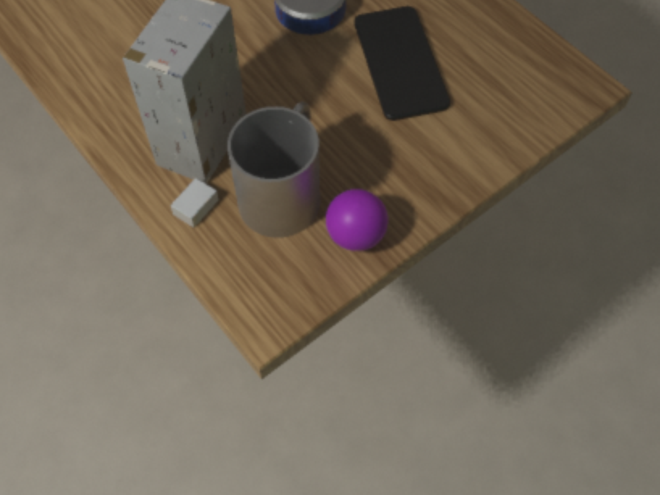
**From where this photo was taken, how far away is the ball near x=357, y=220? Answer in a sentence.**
The camera sees the ball near x=357, y=220 at a depth of 83.2 cm.

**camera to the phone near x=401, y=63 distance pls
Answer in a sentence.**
The phone near x=401, y=63 sits 98.7 cm from the camera.

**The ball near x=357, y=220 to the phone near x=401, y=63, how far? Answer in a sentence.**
The vector from the ball near x=357, y=220 to the phone near x=401, y=63 has a length of 24.6 cm.

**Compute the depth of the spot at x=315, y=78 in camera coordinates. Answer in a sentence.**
The spot at x=315, y=78 lies at roughly 98.8 cm from the camera.

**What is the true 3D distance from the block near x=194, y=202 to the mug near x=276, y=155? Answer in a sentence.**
Between the block near x=194, y=202 and the mug near x=276, y=155, the distance is 9.9 cm.

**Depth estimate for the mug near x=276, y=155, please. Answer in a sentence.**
The mug near x=276, y=155 is at a depth of 90.4 cm.

